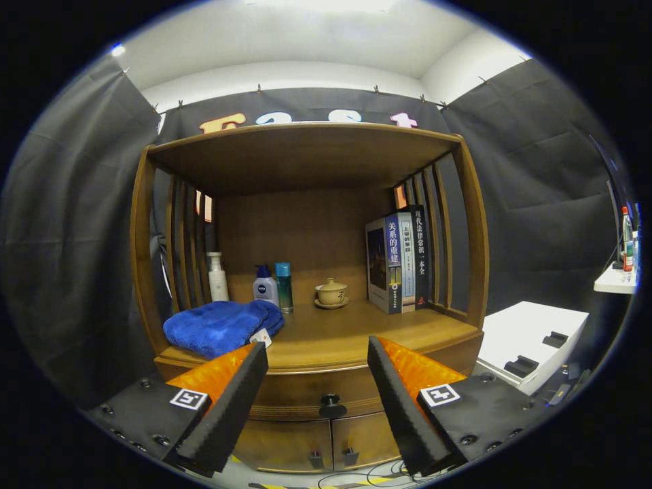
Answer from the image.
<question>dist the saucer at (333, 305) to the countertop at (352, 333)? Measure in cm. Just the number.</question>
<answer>17.7</answer>
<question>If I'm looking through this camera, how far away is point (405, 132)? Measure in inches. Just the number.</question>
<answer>11.9</answer>
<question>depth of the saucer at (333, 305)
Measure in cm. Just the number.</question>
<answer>56.0</answer>
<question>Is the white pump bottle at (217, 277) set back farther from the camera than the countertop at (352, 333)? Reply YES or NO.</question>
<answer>YES</answer>
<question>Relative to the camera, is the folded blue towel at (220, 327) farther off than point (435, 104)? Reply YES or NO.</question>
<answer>NO</answer>
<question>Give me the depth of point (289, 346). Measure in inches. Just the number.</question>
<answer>13.3</answer>
